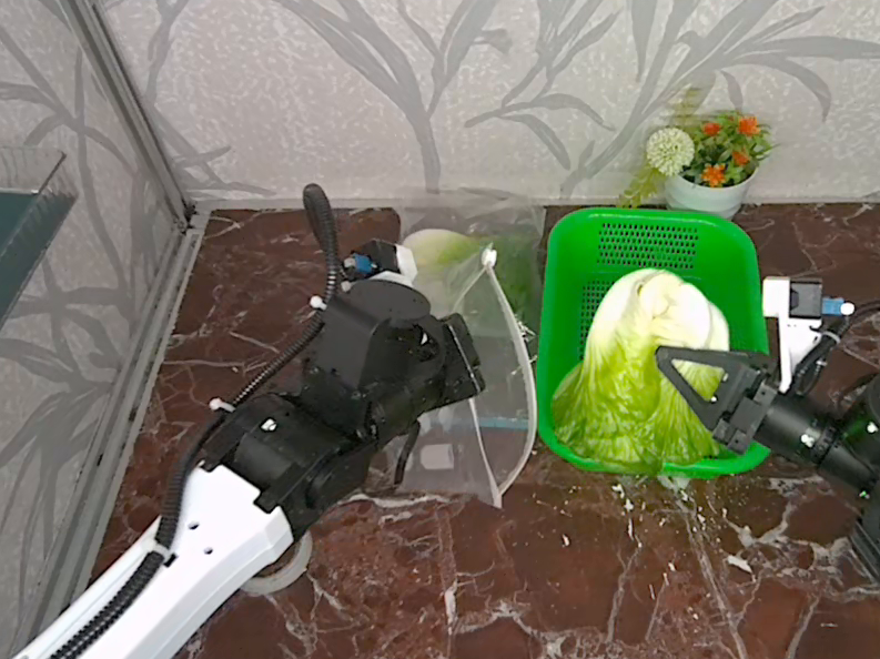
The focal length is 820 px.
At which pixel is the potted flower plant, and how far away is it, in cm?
(707, 166), 110.2 cm
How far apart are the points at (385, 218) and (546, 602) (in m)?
0.606
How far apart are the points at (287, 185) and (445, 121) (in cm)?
27.8
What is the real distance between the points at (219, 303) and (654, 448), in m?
0.694
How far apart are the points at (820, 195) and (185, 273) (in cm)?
96.1
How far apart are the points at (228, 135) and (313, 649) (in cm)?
70.8
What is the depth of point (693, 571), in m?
0.882
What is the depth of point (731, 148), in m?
1.084
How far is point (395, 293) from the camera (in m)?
0.572
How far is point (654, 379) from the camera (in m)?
0.696
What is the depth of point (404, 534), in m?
0.909
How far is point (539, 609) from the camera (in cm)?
85.8
